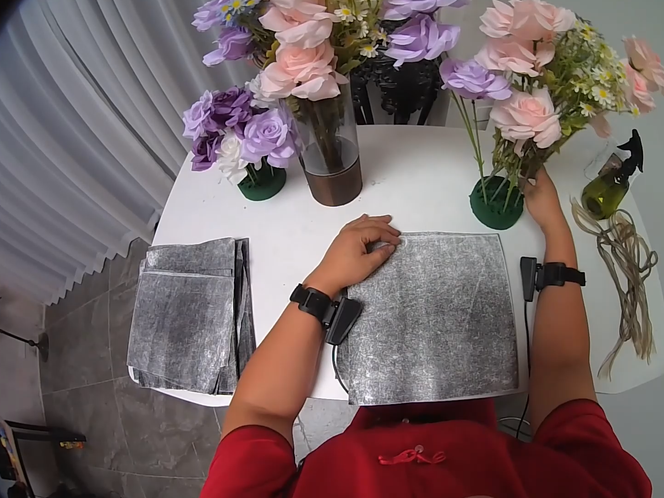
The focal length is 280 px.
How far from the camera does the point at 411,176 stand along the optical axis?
0.51 metres

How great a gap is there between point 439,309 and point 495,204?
20.6 cm

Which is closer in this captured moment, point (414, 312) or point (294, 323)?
point (294, 323)

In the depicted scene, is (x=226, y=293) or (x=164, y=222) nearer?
(x=226, y=293)

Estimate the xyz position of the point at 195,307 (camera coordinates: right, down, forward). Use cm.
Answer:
(-25.1, 10.1, 46.2)

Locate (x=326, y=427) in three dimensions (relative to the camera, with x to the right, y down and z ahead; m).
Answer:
(-0.040, 0.725, 0.989)

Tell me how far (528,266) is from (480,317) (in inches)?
4.42

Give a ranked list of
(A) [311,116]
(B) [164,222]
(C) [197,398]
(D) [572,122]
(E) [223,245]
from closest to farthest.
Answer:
(D) [572,122]
(A) [311,116]
(C) [197,398]
(E) [223,245]
(B) [164,222]

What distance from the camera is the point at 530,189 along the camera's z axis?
0.35 metres

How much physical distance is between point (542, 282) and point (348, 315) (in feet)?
1.00

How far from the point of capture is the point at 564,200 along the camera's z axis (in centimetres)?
43.4

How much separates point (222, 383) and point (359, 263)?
297 millimetres

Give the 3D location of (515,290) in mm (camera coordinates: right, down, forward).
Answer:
(294, 65, 380)

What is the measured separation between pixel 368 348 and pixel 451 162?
0.39 m

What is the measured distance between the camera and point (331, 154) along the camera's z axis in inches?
16.98

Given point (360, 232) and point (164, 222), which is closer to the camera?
point (360, 232)

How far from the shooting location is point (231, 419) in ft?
0.96

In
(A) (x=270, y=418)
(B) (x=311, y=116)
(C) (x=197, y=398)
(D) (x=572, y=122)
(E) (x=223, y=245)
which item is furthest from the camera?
(E) (x=223, y=245)

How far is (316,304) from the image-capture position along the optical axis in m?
0.38

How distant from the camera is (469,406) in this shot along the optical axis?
42.0 centimetres

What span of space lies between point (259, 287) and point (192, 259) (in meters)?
0.16

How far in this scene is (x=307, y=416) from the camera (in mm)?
1006

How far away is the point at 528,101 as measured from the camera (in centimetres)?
21.7
